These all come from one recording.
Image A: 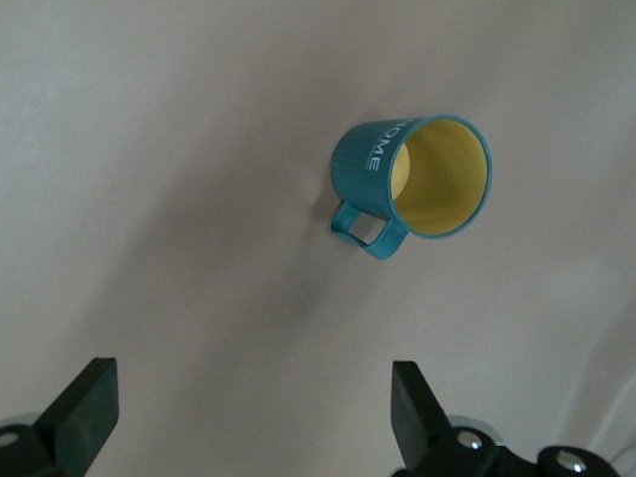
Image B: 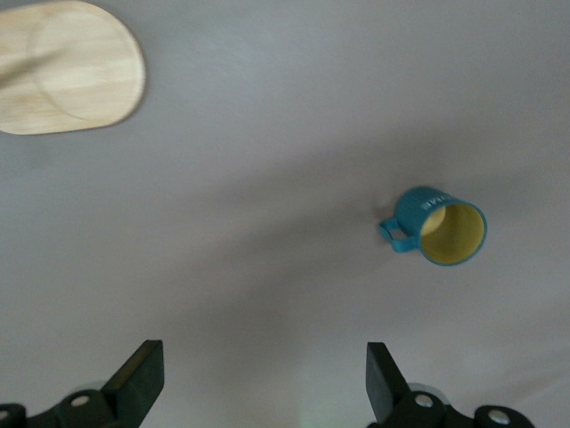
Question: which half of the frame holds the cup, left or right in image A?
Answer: right

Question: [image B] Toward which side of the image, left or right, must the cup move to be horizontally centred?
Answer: left

